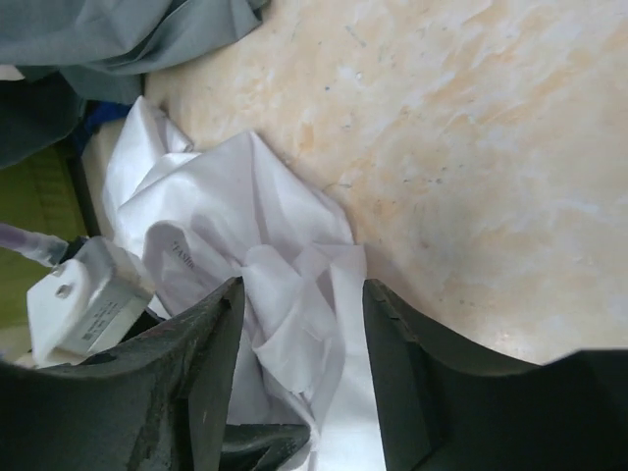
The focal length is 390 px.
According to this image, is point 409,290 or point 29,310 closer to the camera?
point 29,310

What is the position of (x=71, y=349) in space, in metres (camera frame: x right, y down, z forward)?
(-0.100, 0.046, 0.157)

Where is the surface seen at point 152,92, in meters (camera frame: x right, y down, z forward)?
(-0.171, -0.155, 0.405)

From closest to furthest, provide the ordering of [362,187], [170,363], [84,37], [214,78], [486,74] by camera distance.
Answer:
[170,363] < [486,74] < [362,187] < [84,37] < [214,78]

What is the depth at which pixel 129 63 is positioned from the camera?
13.06 inches

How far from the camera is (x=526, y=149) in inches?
8.21

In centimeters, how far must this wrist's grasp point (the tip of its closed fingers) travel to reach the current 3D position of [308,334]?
8.9

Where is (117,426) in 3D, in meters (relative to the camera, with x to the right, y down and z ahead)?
(-0.027, 0.026, 0.052)

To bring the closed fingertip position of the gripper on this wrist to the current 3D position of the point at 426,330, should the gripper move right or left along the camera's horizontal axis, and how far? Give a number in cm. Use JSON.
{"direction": "right", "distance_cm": 3.2}

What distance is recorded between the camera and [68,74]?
39.5 cm

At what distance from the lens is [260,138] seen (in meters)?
0.305

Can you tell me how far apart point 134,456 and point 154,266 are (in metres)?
0.209

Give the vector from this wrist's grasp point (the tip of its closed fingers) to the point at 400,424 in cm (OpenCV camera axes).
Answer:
(2.5, 2.6, -5.4)

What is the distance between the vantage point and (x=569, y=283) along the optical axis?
199 millimetres

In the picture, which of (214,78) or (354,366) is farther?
(214,78)

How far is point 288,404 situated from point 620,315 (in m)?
0.188

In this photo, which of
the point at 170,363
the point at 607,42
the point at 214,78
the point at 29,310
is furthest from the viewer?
the point at 214,78

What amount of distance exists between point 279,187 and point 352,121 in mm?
73

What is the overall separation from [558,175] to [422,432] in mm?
178

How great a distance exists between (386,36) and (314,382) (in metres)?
0.228

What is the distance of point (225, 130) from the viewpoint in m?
0.343

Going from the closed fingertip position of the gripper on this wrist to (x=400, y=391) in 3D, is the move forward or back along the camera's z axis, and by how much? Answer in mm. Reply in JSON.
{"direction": "back", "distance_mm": 54}

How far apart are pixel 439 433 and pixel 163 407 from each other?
5.0 centimetres

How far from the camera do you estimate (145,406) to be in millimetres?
61

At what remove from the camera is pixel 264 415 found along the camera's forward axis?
0.246 meters

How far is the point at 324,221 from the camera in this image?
0.890 ft
